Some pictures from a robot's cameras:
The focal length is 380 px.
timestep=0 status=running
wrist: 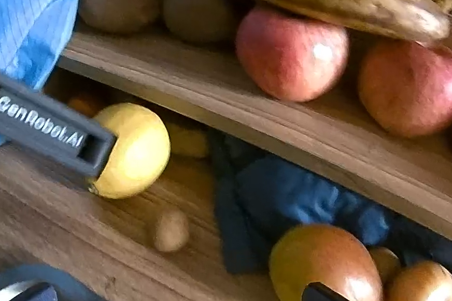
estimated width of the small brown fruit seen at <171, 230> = 0.9 inches
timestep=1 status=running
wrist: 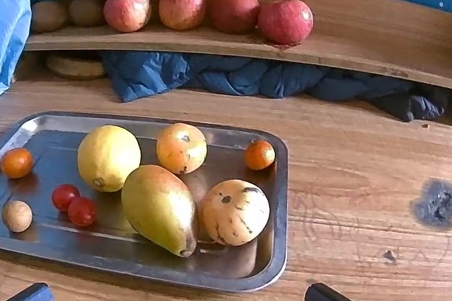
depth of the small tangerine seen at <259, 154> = 13.8 inches
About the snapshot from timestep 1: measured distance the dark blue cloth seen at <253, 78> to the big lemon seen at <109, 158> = 9.4 inches
